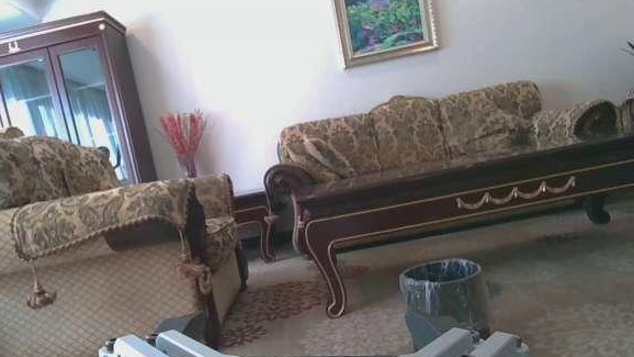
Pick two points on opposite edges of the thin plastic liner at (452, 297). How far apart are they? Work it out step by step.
Physical span ≈ 20.9 cm
Endpoints: (405, 297), (486, 297)
Span in the image = 486 − 405 = 81 px
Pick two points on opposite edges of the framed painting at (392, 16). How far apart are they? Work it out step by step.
Physical span ≈ 76.5 cm
Endpoints: (339, 28), (431, 9)
Span in the image = √((431 − 339)² + (28 − 9)²) = 94 px
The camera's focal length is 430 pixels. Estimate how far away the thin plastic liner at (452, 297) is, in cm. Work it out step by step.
Depth = focal length × physical span / span in the image = 430 × 20.9 / 81 = 111.0 cm
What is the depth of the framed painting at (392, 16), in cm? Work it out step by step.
Depth = focal length × physical span / span in the image = 430 × 76.5 / 94 = 349.9 cm
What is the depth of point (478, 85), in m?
3.580
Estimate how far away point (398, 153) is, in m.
3.363
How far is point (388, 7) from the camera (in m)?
3.539
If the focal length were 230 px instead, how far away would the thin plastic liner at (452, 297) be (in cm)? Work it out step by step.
Depth = focal length × physical span / span in the image = 230 × 20.9 / 81 = 59.3 cm
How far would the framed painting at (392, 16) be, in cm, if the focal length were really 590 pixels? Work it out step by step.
Depth = focal length × physical span / span in the image = 590 × 76.5 / 94 = 480.2 cm
